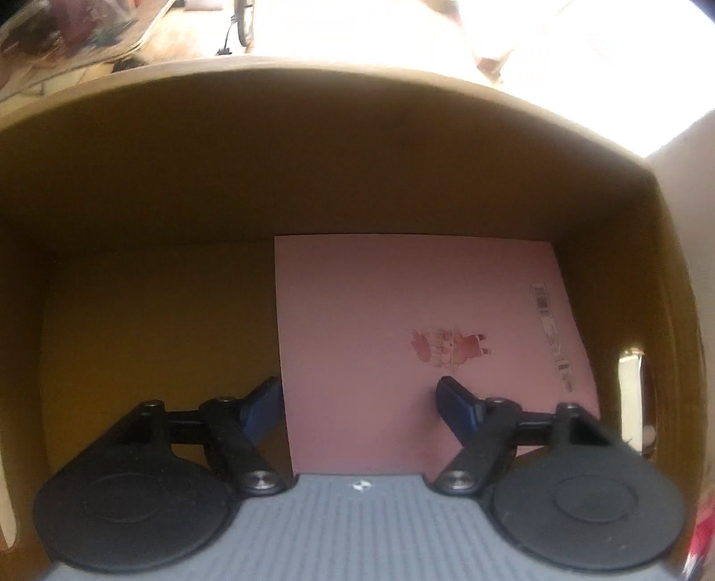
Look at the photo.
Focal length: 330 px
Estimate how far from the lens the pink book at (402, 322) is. 16.3 centimetres
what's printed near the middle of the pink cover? a small red and pink cartoon figure
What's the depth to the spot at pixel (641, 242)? 13.8 centimetres
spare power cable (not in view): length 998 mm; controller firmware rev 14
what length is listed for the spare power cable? The spare power cable is listed as 998 mm long.
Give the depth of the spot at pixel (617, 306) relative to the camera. 15.7 centimetres
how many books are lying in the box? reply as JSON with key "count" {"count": 1}
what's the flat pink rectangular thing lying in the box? a book
